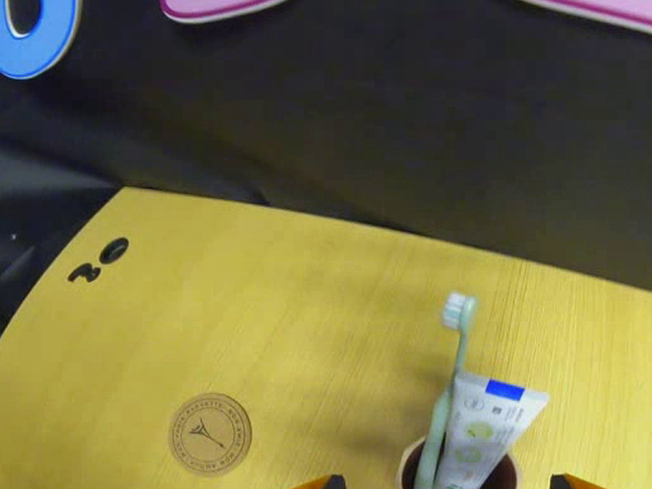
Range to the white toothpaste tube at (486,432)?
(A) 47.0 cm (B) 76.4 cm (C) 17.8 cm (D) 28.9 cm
C

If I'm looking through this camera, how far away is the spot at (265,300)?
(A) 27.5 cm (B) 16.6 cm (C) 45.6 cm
C

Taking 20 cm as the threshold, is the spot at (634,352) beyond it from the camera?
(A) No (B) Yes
B

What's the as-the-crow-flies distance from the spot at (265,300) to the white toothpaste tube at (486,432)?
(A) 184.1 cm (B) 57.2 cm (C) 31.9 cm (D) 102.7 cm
C

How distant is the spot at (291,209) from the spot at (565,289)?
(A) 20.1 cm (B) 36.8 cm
B

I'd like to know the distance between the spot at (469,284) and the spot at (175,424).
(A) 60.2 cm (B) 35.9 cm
B

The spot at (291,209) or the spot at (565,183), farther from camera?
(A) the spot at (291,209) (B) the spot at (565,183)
A

